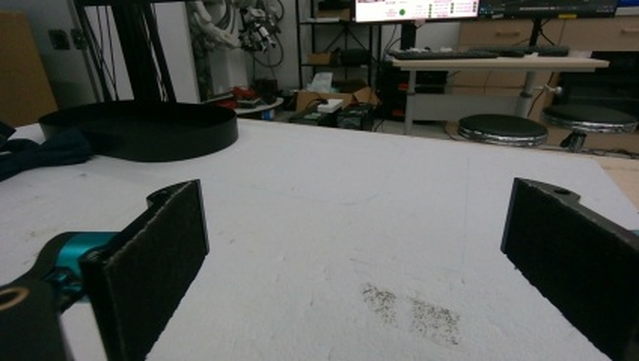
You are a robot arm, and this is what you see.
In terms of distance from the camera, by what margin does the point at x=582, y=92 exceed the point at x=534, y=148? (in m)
0.91 meters
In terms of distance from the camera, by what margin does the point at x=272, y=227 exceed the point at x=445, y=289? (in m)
0.06 meters
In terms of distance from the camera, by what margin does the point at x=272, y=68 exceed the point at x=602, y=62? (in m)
2.15 meters
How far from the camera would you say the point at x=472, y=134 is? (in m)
1.26 meters
